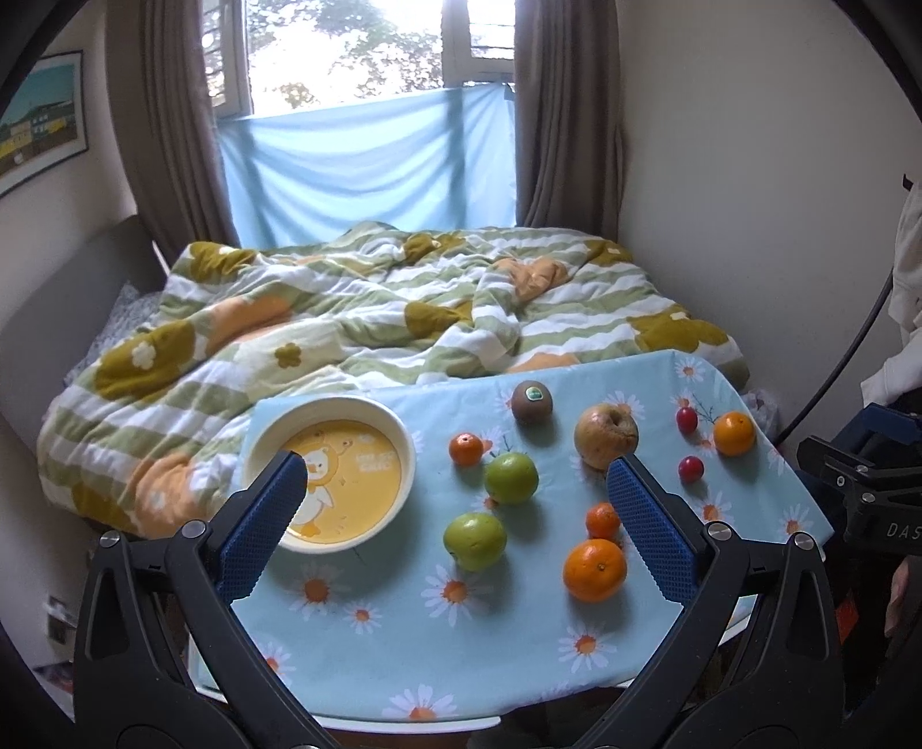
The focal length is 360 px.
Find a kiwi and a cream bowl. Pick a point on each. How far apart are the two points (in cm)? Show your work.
Kiwi: pixel (533, 404), depth ≈ 40.1 cm
Cream bowl: pixel (321, 409), depth ≈ 41.5 cm
Difference across the image ≈ 25.6 cm
Depth difference = 41.5 - 40.1 = 1.4 cm
Distance = √(difference across the image² + depth difference²) = √(25.6² + 1.4²) = 25.6 cm
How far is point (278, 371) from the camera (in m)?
0.75
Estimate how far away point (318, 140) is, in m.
1.24
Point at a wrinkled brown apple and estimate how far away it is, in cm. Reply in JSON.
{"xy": [606, 432], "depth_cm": 32.9}
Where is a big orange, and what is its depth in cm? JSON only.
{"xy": [593, 568], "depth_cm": 23.9}
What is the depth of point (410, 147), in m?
1.34
